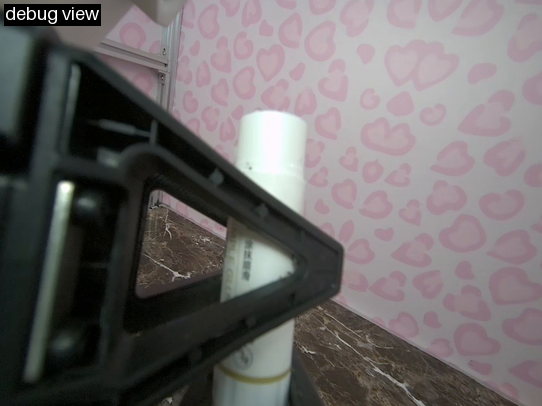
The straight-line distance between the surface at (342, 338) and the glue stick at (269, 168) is 52.8 centimeters.
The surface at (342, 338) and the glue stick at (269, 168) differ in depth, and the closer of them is the glue stick at (269, 168).
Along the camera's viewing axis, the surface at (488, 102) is 47.1 centimeters out.
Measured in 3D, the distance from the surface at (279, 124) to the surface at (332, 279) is 4.8 centimeters.
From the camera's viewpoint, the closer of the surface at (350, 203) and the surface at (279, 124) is the surface at (279, 124).
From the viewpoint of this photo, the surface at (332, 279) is 7.7 centimeters away.
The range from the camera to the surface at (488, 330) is 52.9 centimeters.
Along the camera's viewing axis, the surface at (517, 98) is 45.6 centimeters out.
